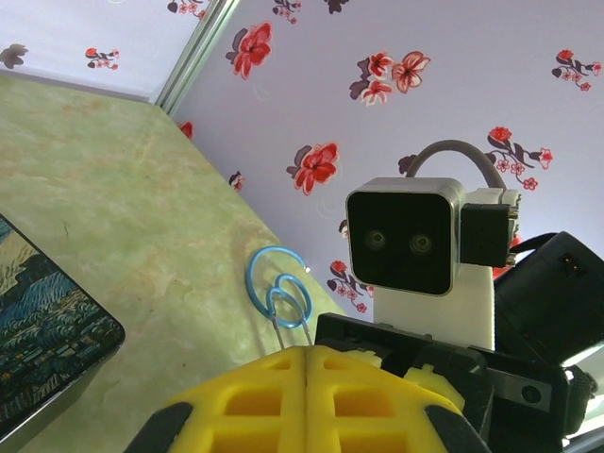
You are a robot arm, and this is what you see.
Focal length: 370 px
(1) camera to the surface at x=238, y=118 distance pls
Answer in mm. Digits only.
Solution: 800
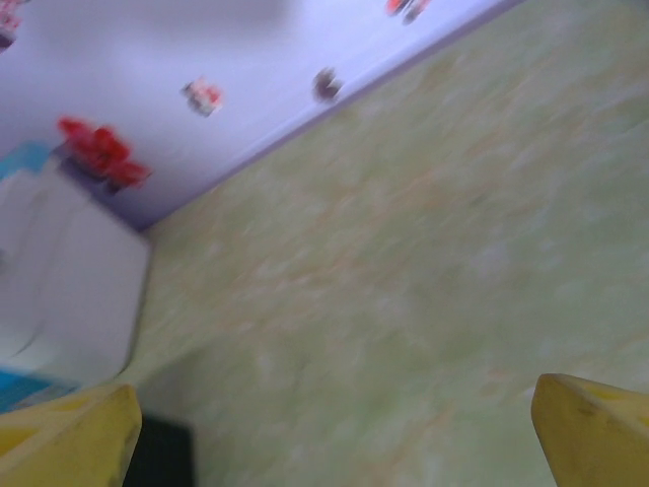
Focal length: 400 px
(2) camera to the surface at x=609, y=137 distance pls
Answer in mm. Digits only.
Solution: 279
